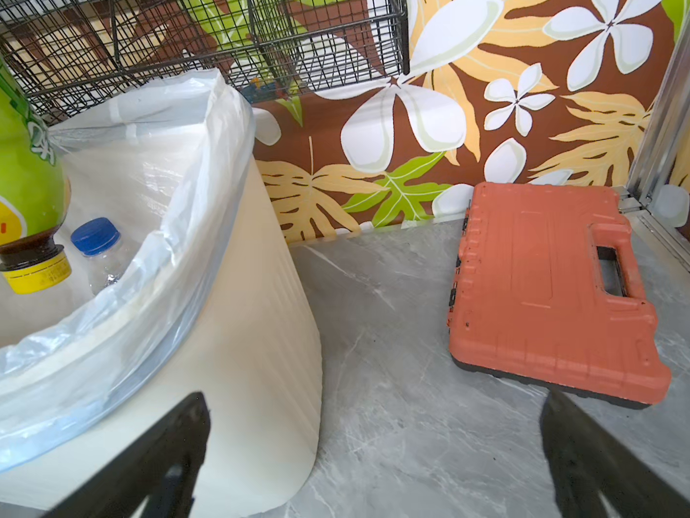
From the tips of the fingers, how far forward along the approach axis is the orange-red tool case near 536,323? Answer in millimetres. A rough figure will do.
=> 197
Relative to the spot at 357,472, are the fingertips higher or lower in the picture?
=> higher
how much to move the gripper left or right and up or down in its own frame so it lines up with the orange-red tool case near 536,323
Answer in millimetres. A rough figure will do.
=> right: 168, down: 148
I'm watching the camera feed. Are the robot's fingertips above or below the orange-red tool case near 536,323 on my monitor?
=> below
